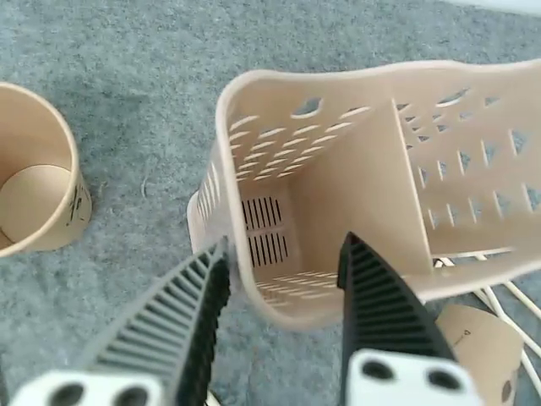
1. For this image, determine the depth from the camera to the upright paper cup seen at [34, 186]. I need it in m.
0.240 m.
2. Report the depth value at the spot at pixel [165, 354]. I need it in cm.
8.5 cm.
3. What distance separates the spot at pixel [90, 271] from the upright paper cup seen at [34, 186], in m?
0.063 m.
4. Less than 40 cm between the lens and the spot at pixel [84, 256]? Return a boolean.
True
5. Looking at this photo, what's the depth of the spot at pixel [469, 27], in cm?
34.9 cm.
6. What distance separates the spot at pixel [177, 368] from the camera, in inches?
3.2 in.
